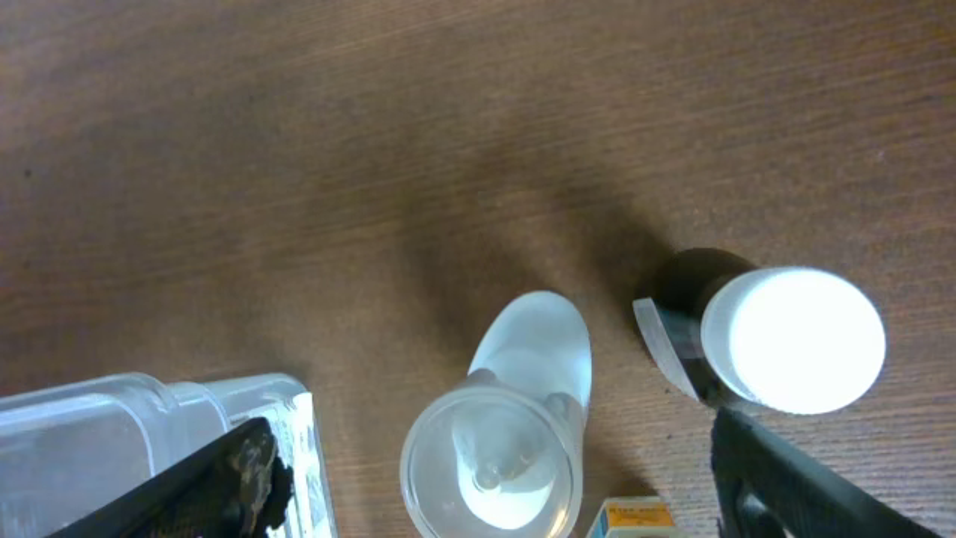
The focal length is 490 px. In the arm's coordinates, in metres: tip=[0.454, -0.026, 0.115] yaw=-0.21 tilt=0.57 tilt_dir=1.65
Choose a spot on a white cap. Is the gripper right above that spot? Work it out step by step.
White cap: pixel (792, 329)
Spot straight below the gripper: (472, 445)
Error right in the image ≈ 0.063 m
Error up in the image ≈ 0.024 m
Image right, in the arm's axes = (cos(yaw), sin(yaw)) = (cos(-0.21), sin(-0.21)) = (0.978, -0.208)
Image up, in the arm's axes = (-sin(yaw), cos(yaw)) = (0.208, 0.978)
Move = error right × image right + error up × image up = 0.063 × (0.978, -0.208) + 0.024 × (0.208, 0.978) = (0.067, 0.010) m
Target = tip + move = (0.454, -0.026) + (0.067, 0.010) = (0.521, -0.016) m
Distance to move = √(0.067² + 0.010²) = 0.068 m
Lined up (within 0.02 m)? 0.068 ≥ 0.02, so no
